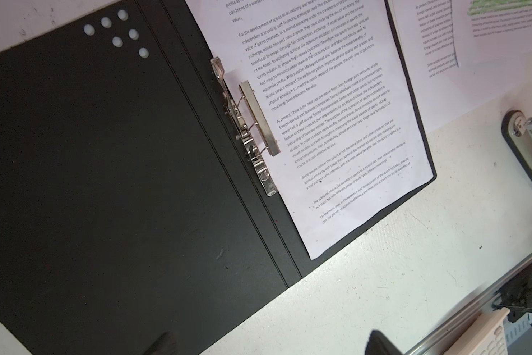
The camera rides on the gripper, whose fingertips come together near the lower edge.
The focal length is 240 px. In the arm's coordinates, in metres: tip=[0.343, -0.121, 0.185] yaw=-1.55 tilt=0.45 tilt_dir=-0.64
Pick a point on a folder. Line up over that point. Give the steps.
Folder: pixel (70, 167)
Spot straight below the gripper: (218, 243)
Error right in the picture: about -0.126 m
Error up in the picture: about 0.074 m
Picture right, in the arm's axes = (cos(yaw), sin(yaw)) = (cos(-1.55), sin(-1.55)) = (0.021, -1.000)
Picture up, in the arm's axes = (-sin(yaw), cos(yaw)) = (1.000, 0.021)
Move = error right * picture right + error up * picture up = -0.126 * (0.021, -1.000) + 0.074 * (1.000, 0.021) = (0.071, 0.128) m
Target = tip + move = (0.343, -0.121) + (0.071, 0.128) = (0.414, 0.007) m
Length of the move = sqrt(0.071^2 + 0.128^2) = 0.146 m
Lined up to begin with (within 0.02 m)? 0.146 >= 0.02, so no
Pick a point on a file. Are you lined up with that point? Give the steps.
File: pixel (331, 122)
Spot straight below the gripper: (218, 243)
Error right in the picture: about 0.133 m
Error up in the picture: about 0.124 m
Picture right, in the arm's axes = (cos(yaw), sin(yaw)) = (cos(-1.55), sin(-1.55)) = (0.021, -1.000)
Picture up, in the arm's axes = (-sin(yaw), cos(yaw)) = (1.000, 0.021)
Move = error right * picture right + error up * picture up = 0.133 * (0.021, -1.000) + 0.124 * (1.000, 0.021) = (0.127, -0.130) m
Target = tip + move = (0.343, -0.121) + (0.127, -0.130) = (0.470, -0.251) m
Length of the move = sqrt(0.127^2 + (-0.130)^2) = 0.182 m
Lined up (within 0.02 m)? 0.182 >= 0.02, so no
